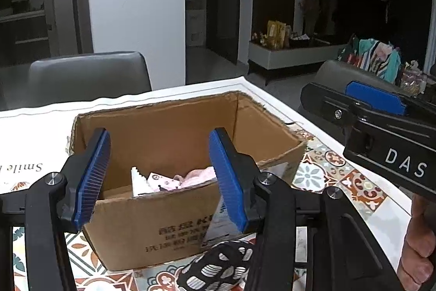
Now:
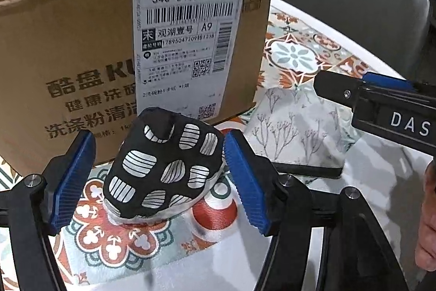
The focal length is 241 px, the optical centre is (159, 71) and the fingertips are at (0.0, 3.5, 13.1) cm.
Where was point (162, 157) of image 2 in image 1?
[225, 266]
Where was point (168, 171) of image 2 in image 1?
[225, 272]
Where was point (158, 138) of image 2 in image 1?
[227, 258]
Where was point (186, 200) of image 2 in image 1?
[229, 285]
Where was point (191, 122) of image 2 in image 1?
[241, 245]
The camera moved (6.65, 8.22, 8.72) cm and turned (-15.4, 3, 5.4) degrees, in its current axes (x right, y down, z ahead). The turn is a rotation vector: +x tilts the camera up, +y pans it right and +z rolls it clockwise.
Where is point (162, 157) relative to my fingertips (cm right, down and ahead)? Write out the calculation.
In image 1: (225, 266)
Lens distortion: too large to triangulate
Estimated depth ≈ 12.9 cm
Right of the camera ≈ 0.2 cm
Down from the camera ≈ 4.8 cm
Offset = (right, down, depth) - fingertips = (0.2, 4.8, 12.9) - (0.0, 3.5, 13.1) = (0.2, 1.3, -0.2) cm
Would closing now pinch that exact spot? maybe
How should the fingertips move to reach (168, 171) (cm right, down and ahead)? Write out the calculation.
In image 1: (225, 272)
Lens distortion: too large to triangulate
Estimated depth ≈ 13.4 cm
Right of the camera ≈ 0.5 cm
Down from the camera ≈ 5.9 cm
Offset = (right, down, depth) - fingertips = (0.5, 5.9, 13.4) - (0.0, 3.5, 13.1) = (0.5, 2.4, 0.3) cm
Would closing now pinch that exact spot? no
